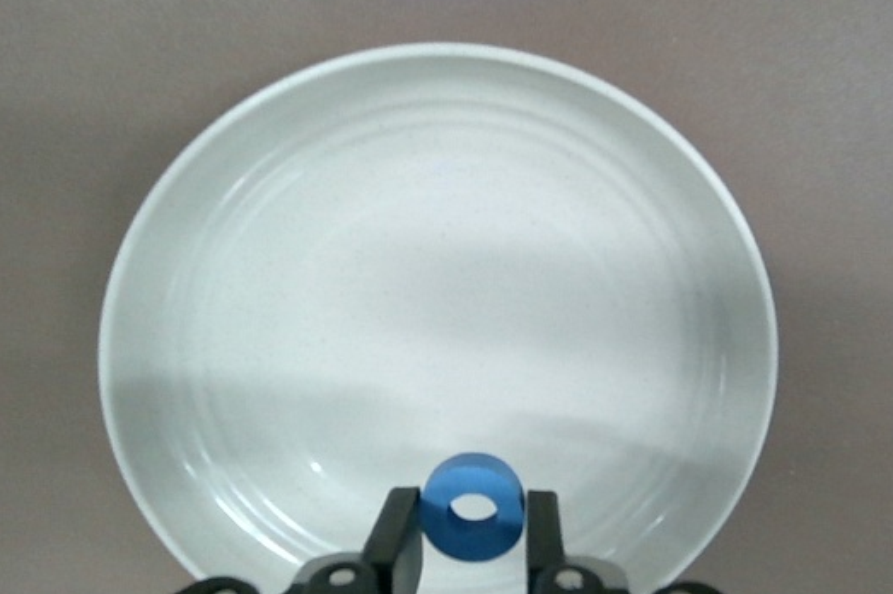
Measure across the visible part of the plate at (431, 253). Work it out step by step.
Actual size ≈ 19.1 cm
Edges: (103, 320), (774, 320)
Size in the image = 774 - 103 = 671 px
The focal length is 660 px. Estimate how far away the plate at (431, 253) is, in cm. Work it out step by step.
Distance = focal length · actual size / size in the image = 660 · 19.1 / 671 = 18.8 cm
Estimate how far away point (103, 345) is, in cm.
18.0
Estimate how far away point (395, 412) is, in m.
0.22
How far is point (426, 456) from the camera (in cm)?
22.2
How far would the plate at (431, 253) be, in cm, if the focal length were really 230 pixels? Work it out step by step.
Distance = focal length · actual size / size in the image = 230 · 19.1 / 671 = 6.5 cm
